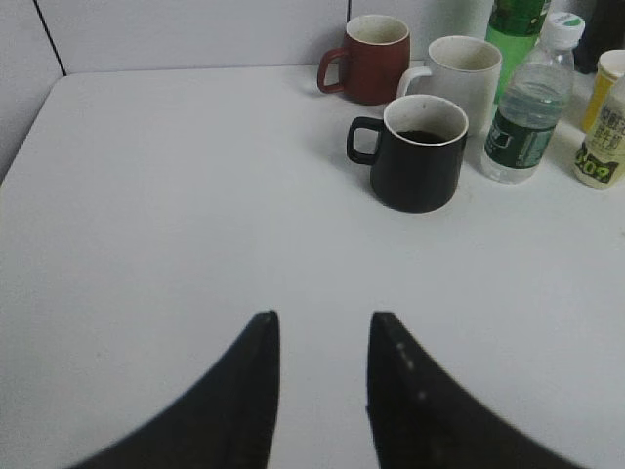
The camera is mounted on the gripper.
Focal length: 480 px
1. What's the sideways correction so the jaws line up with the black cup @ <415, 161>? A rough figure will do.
Close to 4 inches right.
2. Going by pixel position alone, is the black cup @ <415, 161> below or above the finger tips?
In the picture, the black cup @ <415, 161> is above the finger tips.
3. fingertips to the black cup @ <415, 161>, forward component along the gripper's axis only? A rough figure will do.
13 inches ahead.
